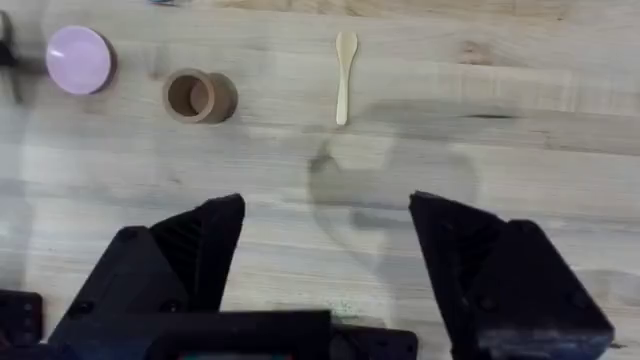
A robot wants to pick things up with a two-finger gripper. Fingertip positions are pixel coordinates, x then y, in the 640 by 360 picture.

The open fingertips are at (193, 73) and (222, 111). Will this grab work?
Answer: No

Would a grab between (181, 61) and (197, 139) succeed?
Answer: Yes

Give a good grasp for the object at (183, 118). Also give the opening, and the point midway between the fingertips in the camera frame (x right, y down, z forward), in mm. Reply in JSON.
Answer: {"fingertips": [[196, 133], [208, 64]], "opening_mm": 79, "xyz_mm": [-139, -86, 417]}

